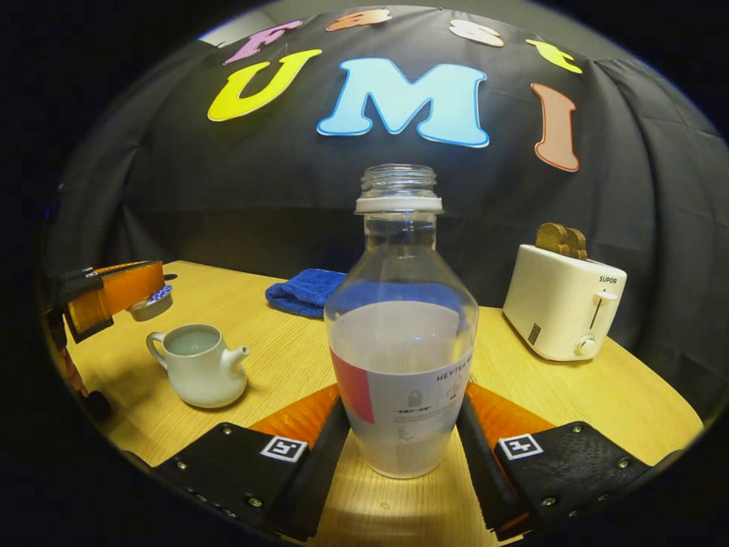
* **the surface at (519, 150) behind the surface at (343, 358) (depth):** 27cm
* **which nearer the surface at (470, 210) vs the toaster located at (566, 304):** the toaster located at (566, 304)
* **distance from the surface at (343, 358) to the toaster located at (566, 304):** 27cm
* **the surface at (458, 192) depth (from camera):** 39cm
* **camera-nearest of the surface at (440, 397) and the surface at (324, 297):** the surface at (440, 397)
* **depth at the surface at (197, 231):** 55cm
* **Euclidean distance the surface at (197, 231) to the surface at (324, 297):** 49cm
